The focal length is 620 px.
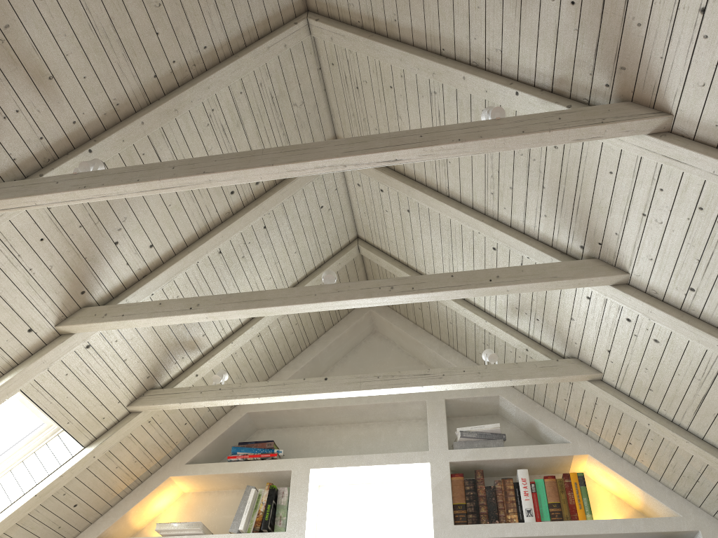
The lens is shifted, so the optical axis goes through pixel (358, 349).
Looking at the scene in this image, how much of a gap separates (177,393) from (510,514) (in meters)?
1.63

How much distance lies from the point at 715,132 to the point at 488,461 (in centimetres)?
184

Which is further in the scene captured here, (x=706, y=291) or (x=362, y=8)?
(x=362, y=8)

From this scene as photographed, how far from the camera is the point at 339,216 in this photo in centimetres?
315

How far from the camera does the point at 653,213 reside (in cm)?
184

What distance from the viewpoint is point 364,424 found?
11.3 ft

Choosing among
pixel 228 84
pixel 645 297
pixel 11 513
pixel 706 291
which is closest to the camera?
pixel 706 291

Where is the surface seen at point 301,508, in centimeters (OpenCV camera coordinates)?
(-28, 77, 299)

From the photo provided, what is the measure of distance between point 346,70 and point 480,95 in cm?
72

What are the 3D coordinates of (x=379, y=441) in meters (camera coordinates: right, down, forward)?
(0.11, 0.51, 3.36)

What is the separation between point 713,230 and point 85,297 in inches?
85.4

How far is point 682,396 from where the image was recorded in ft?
7.51

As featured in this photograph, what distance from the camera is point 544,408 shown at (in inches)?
122

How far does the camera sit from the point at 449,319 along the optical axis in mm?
3202

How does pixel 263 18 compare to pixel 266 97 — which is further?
pixel 266 97

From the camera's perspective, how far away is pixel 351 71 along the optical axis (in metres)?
2.45

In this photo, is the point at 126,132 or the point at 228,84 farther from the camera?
the point at 228,84

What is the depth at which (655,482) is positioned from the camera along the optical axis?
2784 millimetres

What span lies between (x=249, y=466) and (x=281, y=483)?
20cm

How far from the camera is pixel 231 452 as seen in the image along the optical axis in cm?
346

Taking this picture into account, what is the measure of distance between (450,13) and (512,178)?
0.58 meters

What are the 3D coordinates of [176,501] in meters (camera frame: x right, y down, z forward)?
(-0.99, 0.83, 3.35)

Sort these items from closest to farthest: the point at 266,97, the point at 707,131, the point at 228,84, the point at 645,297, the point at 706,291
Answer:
the point at 707,131
the point at 706,291
the point at 645,297
the point at 228,84
the point at 266,97
